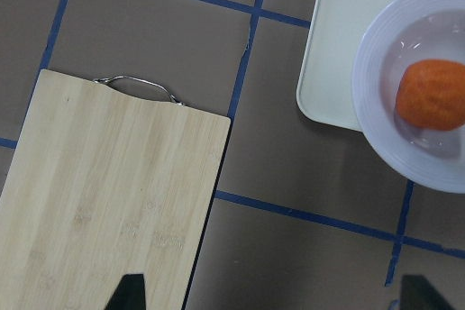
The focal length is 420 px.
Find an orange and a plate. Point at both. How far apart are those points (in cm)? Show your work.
Orange: at (438, 92), depth ≈ 41.4 cm
Plate: at (458, 22), depth ≈ 43.9 cm
Difference across the image ≈ 8.4 cm
Depth difference = 43.9 - 41.4 = 2.5 cm
Straight-line distance = sqrt(difference across the image^2 + depth difference^2) = sqrt(8.4^2 + 2.5^2) = 8.8 cm
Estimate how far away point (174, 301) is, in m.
0.497
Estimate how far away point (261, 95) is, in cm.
53.0
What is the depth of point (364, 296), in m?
0.510
